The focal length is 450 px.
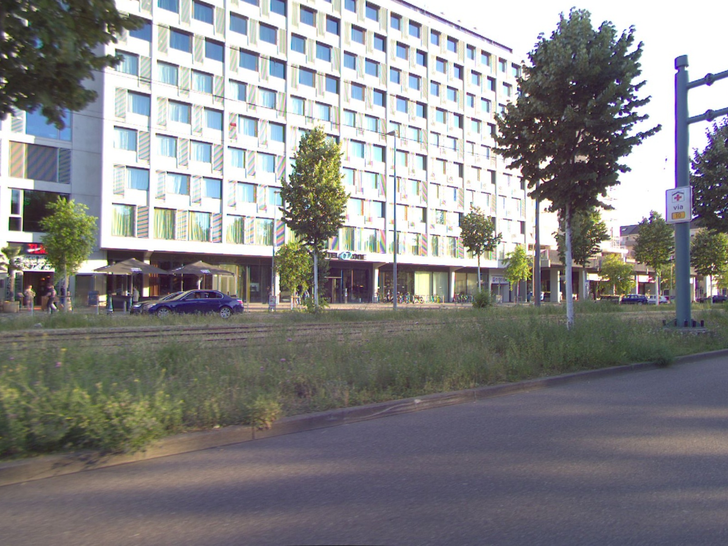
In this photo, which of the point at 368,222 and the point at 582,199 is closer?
the point at 582,199

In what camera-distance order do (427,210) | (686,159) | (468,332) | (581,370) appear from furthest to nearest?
(427,210) → (686,159) → (468,332) → (581,370)

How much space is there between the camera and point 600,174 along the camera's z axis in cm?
969

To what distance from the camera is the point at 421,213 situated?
50637 millimetres

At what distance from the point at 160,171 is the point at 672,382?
35.7 meters

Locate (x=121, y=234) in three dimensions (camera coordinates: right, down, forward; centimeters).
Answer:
(-1821, -282, 3276)

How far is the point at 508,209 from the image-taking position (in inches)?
2315

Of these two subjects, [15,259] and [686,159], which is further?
[15,259]

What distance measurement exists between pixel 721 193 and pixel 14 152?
40.2m

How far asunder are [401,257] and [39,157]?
3292cm

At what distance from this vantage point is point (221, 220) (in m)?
37.1

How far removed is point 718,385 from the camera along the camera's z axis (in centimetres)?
700

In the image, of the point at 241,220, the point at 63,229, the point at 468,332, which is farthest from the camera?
the point at 241,220

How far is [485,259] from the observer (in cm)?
5594

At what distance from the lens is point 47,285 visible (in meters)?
32.1

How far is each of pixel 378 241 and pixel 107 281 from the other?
83.0 feet

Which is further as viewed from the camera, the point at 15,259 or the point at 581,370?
the point at 15,259

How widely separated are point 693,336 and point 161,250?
3549 centimetres

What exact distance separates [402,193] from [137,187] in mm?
26599

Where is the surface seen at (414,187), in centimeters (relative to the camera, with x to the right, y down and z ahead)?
(554, -916, 5048)

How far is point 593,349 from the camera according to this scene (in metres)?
7.88

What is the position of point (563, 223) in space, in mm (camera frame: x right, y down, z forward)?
(4254, -1026, 9855)

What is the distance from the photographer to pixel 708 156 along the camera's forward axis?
15.5 metres
